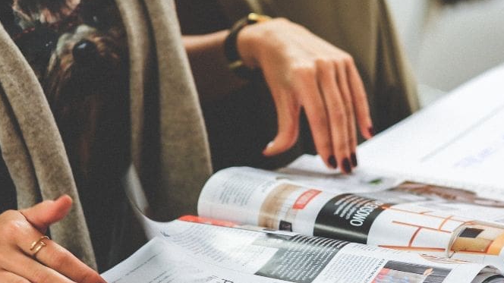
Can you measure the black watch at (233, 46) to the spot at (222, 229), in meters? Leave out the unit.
0.38
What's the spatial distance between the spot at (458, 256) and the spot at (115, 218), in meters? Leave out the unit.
0.46
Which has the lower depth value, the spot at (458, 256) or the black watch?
spot at (458, 256)
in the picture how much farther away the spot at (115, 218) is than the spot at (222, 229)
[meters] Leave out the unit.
0.27
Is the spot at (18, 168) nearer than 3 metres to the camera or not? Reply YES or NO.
YES
